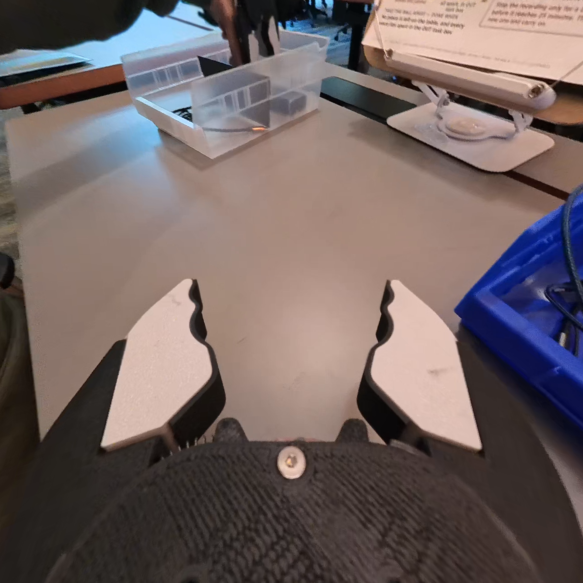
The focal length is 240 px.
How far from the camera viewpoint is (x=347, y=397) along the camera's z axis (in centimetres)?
18.9

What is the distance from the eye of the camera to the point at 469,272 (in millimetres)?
251

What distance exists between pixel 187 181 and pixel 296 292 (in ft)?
0.866

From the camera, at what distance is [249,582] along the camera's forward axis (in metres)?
0.037

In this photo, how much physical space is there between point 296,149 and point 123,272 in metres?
0.324

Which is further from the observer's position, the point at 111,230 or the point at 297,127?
the point at 297,127

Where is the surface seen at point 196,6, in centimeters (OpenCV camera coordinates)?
(-14.6, -43.9, 37.6)

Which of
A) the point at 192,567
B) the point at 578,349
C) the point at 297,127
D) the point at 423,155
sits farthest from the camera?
the point at 297,127

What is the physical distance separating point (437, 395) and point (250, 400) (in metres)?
0.152

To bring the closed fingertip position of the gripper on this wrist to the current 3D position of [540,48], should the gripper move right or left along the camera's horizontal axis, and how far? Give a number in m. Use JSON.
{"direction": "right", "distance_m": 0.253}

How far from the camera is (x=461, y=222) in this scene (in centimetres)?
29.5

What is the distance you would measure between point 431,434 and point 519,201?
39.1cm

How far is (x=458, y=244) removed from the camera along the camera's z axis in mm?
275

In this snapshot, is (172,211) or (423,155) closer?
(172,211)

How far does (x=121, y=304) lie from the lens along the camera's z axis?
24.5 centimetres

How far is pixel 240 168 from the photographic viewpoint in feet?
1.261

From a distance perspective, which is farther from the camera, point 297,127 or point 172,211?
point 297,127

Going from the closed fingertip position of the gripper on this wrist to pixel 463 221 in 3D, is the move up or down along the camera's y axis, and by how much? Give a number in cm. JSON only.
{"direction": "up", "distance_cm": 7.7}

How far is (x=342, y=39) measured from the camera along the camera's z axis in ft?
11.405

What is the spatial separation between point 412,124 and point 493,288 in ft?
1.297

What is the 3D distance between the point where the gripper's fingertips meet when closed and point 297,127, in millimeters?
433

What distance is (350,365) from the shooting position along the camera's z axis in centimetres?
20.2

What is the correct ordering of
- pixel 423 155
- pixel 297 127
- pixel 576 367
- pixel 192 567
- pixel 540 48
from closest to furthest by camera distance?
pixel 192 567, pixel 576 367, pixel 540 48, pixel 423 155, pixel 297 127

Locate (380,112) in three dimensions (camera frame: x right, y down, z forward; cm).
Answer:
(17.4, -34.8, 47.7)

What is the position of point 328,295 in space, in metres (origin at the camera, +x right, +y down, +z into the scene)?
(0.036, 0.004, 0.243)

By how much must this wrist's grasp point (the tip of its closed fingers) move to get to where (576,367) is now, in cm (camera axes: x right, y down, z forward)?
(16.9, 5.3, 0.0)

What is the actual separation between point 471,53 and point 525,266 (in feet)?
0.894
